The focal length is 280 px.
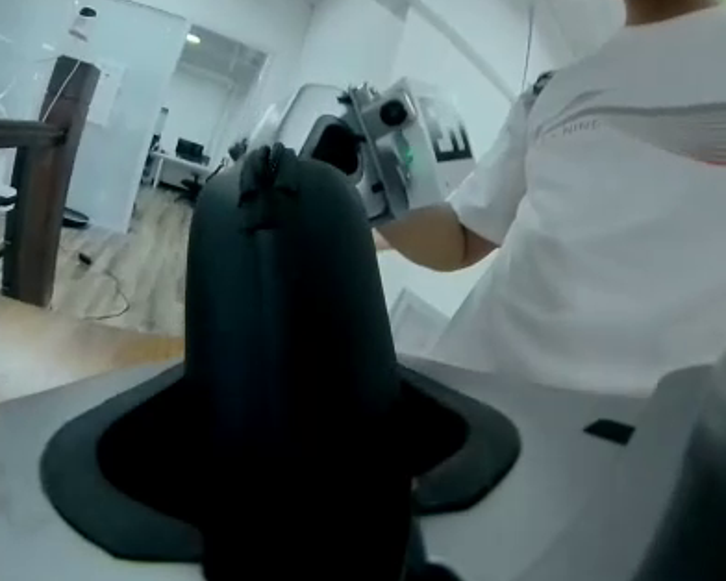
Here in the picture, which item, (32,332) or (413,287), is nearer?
(32,332)

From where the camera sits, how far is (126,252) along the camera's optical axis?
185.7 cm

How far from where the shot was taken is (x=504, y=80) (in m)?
1.398

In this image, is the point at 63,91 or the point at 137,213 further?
the point at 137,213

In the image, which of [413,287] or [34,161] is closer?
[34,161]

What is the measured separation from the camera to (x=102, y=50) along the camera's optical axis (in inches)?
46.24

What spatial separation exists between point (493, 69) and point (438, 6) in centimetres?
52.3

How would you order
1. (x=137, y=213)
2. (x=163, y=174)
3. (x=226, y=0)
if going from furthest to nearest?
1. (x=163, y=174)
2. (x=137, y=213)
3. (x=226, y=0)

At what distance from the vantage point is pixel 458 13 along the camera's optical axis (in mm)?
1039

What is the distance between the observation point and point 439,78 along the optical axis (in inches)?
46.95

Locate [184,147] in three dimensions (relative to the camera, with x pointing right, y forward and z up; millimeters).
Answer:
(-2961, 3634, 2368)

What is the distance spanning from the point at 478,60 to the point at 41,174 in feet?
7.103

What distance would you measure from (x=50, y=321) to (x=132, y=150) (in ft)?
8.545

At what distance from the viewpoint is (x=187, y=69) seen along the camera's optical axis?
298.4cm

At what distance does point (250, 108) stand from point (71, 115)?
2148 mm

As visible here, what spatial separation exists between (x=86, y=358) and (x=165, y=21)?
122.23 inches

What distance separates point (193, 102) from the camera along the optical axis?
334.2cm

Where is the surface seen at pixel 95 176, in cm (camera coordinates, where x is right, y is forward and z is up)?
(-249.9, 170.5, 96.8)

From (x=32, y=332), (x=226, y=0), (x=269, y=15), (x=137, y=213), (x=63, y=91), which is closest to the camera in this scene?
(x=32, y=332)

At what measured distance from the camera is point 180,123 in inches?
134.26

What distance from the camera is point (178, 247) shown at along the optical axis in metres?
2.489

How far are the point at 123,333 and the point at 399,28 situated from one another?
1.628 m

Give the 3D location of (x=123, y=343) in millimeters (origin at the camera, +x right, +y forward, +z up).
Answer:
(-400, 382, -118)
